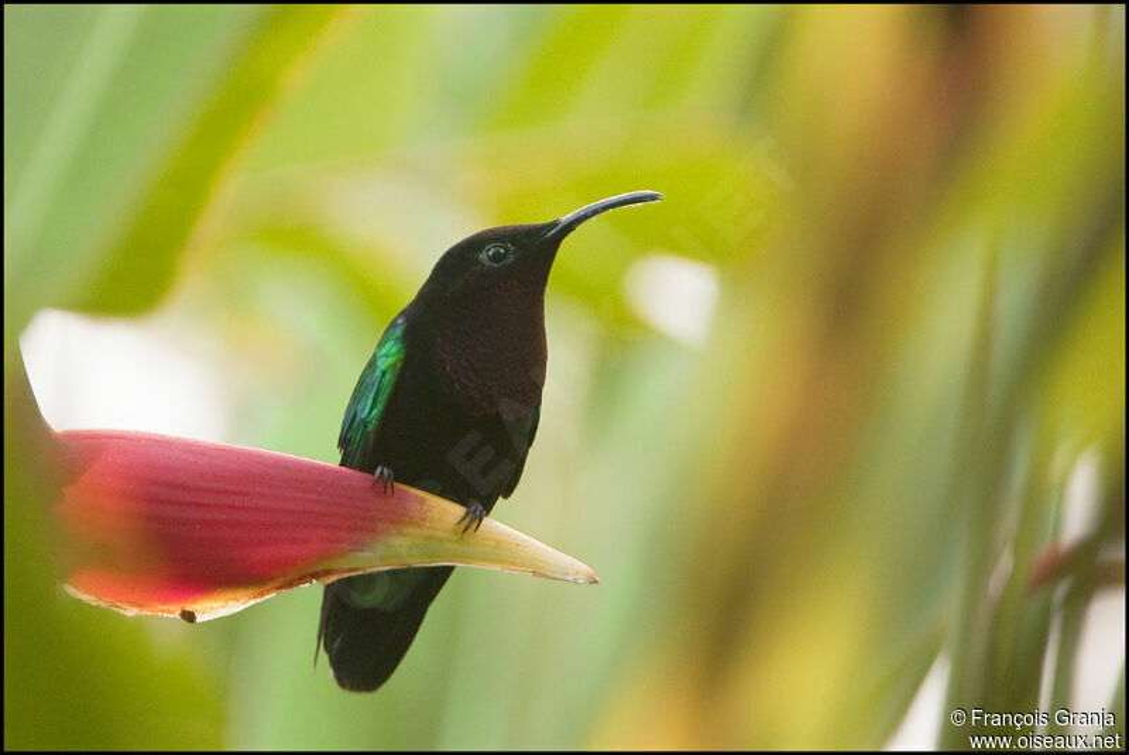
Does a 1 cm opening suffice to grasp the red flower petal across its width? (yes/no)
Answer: no
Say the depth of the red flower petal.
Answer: 32 cm
